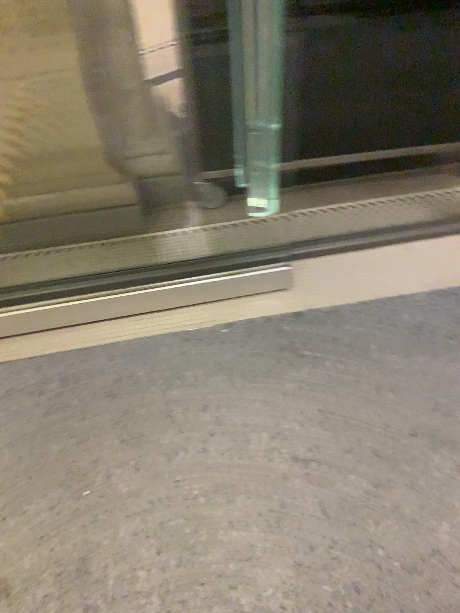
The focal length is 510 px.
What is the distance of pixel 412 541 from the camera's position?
1.23 meters

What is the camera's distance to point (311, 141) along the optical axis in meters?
2.07

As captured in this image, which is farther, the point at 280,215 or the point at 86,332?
the point at 280,215

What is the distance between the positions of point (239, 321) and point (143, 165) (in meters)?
0.83

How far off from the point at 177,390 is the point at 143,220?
880 mm

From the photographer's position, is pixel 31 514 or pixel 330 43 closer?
pixel 31 514

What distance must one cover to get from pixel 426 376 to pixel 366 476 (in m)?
0.40

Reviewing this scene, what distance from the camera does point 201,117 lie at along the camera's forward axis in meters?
2.15

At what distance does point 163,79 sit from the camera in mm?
2021

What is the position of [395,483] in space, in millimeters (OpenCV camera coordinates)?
(440, 486, 1340)

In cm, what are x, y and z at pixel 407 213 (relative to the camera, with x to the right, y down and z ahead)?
(77, -38, 219)

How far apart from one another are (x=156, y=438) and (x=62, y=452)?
0.27 metres

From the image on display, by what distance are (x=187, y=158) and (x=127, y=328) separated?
0.85 m

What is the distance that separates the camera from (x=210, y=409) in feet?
5.02

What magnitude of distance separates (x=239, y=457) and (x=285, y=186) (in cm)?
135

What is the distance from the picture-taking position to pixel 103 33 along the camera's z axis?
1.71 m

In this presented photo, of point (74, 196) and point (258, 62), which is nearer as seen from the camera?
point (258, 62)

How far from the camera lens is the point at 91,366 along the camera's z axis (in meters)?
1.66

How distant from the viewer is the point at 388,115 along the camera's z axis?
201 centimetres

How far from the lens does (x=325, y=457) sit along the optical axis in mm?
1404

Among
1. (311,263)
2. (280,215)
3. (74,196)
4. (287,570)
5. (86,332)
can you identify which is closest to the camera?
(287,570)

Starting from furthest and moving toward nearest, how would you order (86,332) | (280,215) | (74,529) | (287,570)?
(280,215) → (86,332) → (74,529) → (287,570)

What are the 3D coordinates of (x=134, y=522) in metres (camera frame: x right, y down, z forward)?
(-0.24, 0.57, 1.31)
